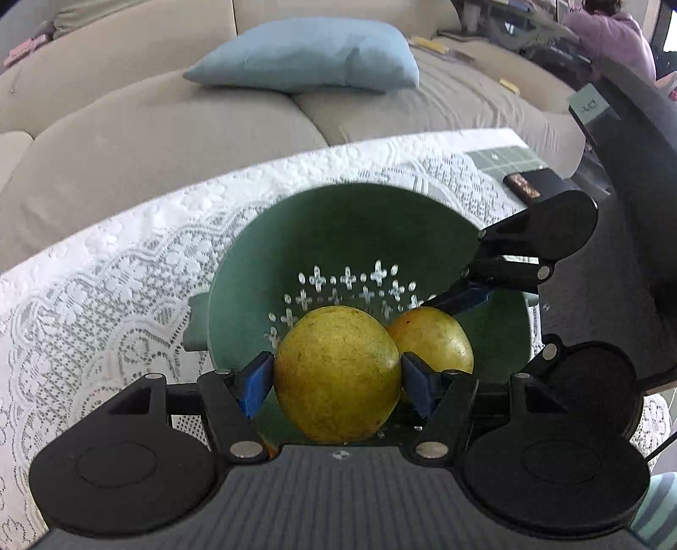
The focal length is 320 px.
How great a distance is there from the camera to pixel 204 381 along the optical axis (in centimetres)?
9.4

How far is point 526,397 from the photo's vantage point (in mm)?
81

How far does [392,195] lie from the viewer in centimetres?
23.3

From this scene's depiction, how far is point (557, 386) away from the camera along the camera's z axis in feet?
0.308

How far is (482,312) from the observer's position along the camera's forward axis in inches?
8.24

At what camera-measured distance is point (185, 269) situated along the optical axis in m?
0.278

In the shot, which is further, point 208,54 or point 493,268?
point 208,54

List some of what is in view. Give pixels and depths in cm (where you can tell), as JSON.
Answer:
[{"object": "light blue throw pillow", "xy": [308, 57], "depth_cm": 46.0}, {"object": "green checked underlayer", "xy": [503, 158], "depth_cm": 45.2}, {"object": "white lace tablecloth", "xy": [105, 296]}, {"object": "large beige upholstered sofa", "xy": [169, 140], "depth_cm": 41.2}]

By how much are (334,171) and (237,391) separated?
331 mm

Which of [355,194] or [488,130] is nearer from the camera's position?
[355,194]

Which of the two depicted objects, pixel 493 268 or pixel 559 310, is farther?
pixel 493 268

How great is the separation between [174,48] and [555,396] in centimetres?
109.9

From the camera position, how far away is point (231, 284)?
0.633 feet

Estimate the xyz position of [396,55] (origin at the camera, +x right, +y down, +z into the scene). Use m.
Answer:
(0.104, -0.421, 0.467)

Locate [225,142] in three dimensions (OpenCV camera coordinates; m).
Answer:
(-0.172, -0.210, 0.419)

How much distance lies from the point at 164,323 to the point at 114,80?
0.909 m

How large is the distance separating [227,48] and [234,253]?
0.531 metres

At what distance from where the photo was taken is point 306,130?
477 millimetres
